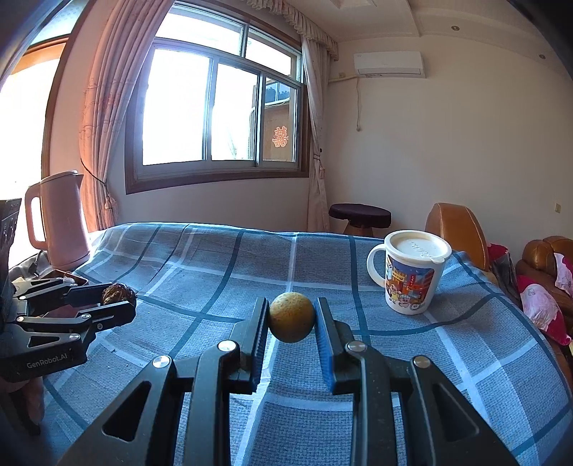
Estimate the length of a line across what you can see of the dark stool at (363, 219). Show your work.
Physical span ~ 58.0 cm
Edges: (329, 216), (391, 223)
Apparent span = sqrt((391 - 329)**2 + (223 - 216)**2) = 62 px
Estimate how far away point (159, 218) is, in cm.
118.5
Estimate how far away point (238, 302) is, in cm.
29.7
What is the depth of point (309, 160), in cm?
229.4
